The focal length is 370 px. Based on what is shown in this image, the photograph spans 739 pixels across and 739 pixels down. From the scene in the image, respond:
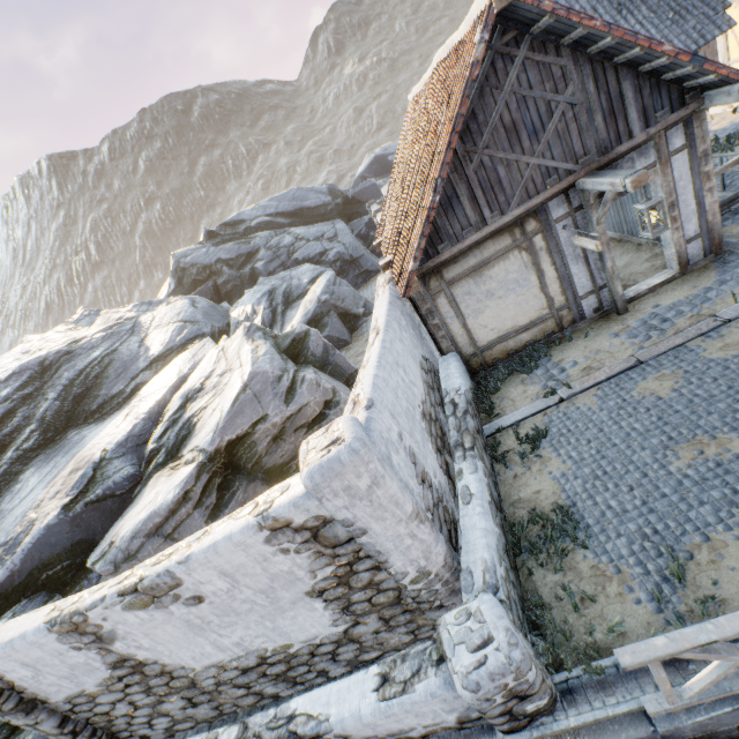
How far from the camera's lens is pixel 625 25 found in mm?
10102

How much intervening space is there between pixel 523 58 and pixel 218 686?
33.7 ft

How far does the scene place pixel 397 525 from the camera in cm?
383

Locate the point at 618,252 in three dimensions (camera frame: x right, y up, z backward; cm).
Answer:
(653, 308, -970)

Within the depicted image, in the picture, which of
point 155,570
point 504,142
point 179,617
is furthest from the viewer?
point 504,142

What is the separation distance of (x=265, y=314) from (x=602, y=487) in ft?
47.4

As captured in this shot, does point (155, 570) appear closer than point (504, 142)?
Yes

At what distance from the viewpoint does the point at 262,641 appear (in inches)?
185

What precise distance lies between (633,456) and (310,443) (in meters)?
4.68

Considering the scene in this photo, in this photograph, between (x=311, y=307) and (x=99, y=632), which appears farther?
(x=311, y=307)

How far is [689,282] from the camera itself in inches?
293

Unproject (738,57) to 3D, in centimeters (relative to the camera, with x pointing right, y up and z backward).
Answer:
(1332, 1127, -1334)

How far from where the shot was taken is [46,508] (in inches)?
356

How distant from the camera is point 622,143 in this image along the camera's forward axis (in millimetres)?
6320

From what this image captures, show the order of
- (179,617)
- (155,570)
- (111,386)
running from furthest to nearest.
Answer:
(111,386)
(179,617)
(155,570)

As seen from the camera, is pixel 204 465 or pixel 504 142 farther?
pixel 204 465

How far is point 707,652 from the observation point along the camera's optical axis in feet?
9.31

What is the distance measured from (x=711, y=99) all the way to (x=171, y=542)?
12.1 meters

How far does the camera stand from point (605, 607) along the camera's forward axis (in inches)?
164

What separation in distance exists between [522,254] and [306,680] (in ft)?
26.3

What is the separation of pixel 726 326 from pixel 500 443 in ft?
13.7

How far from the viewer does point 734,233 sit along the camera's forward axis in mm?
7832

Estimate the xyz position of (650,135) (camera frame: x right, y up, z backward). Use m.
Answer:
(4.75, 3.95, -6.24)
